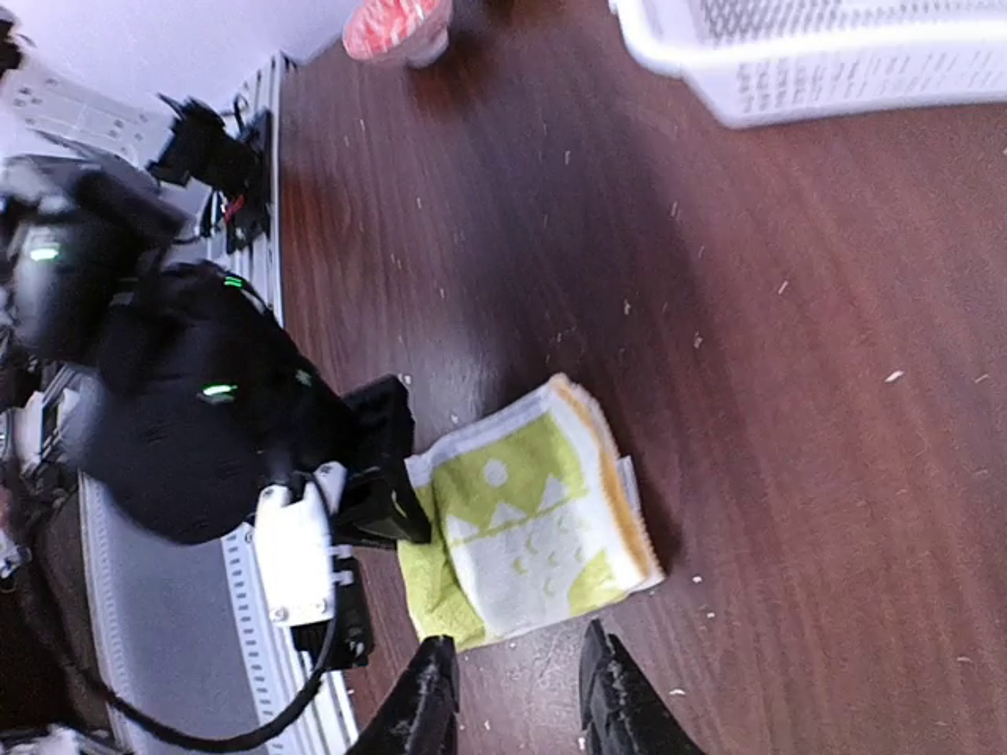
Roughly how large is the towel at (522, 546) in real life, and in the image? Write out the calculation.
Actual size ≈ 12.9 cm
Endpoints: (481, 422), (548, 625)
Size in the image = √((548 − 481)² + (625 − 422)²) = 214 px
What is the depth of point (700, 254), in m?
0.294
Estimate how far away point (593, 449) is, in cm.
28.6
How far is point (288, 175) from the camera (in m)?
0.501
